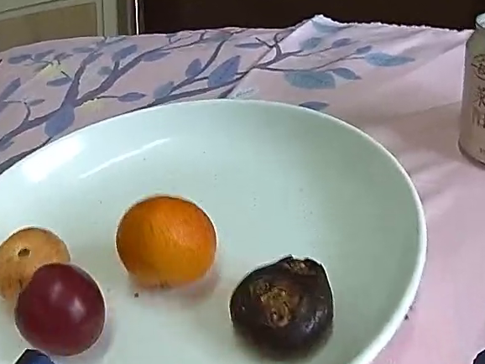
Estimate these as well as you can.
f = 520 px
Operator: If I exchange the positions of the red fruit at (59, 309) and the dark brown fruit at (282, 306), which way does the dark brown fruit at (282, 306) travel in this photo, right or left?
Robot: left
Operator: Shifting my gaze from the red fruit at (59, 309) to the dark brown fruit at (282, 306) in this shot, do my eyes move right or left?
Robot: right
